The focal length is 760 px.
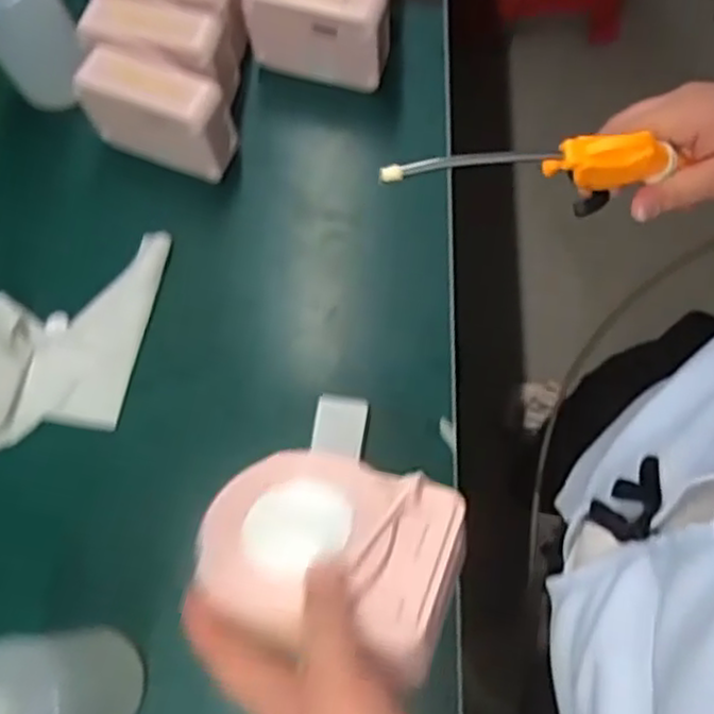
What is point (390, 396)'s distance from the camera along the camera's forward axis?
2.114ft

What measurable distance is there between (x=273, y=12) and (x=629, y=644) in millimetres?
564

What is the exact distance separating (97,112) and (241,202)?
0.14 metres

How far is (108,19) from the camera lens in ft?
2.11

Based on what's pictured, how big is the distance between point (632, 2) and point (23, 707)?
1561 millimetres

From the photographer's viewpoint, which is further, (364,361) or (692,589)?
(364,361)

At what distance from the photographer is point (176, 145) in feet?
2.19

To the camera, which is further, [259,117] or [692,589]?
[259,117]

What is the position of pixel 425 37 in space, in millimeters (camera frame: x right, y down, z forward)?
(69, -324, 738)

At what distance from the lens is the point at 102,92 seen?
0.63 metres

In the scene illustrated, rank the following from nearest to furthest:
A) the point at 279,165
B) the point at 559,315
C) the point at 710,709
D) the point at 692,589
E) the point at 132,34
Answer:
the point at 710,709 < the point at 692,589 < the point at 132,34 < the point at 279,165 < the point at 559,315

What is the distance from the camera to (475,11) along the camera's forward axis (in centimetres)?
147.6

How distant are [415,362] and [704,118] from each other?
318 mm

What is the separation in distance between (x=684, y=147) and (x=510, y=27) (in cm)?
122.0

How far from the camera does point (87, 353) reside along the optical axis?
653 mm

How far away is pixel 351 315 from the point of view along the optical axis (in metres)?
0.67

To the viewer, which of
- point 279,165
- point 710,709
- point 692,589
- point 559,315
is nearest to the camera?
point 710,709

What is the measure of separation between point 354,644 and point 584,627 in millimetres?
107

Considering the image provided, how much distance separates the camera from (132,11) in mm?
648

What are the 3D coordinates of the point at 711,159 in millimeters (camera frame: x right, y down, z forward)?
(202, -113, 413)

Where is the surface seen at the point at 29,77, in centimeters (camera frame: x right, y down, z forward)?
(-28.8, -24.8, 66.8)

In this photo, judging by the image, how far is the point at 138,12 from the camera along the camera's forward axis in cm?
64.7

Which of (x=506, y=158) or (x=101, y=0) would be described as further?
(x=101, y=0)
